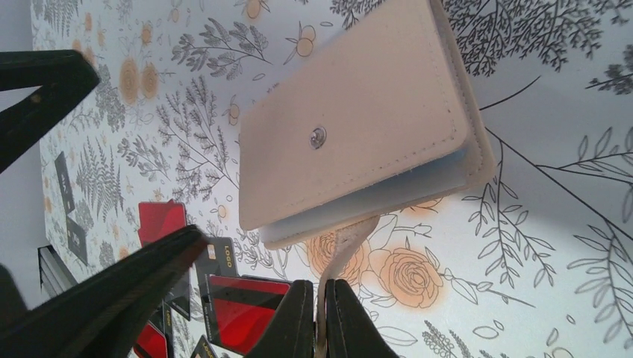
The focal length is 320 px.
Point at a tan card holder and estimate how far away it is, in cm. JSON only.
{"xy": [363, 139], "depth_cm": 11.0}
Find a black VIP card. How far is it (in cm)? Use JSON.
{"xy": [60, 162], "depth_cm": 46.8}
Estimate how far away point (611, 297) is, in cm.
9.8
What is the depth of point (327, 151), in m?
0.121
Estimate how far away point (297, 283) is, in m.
0.088
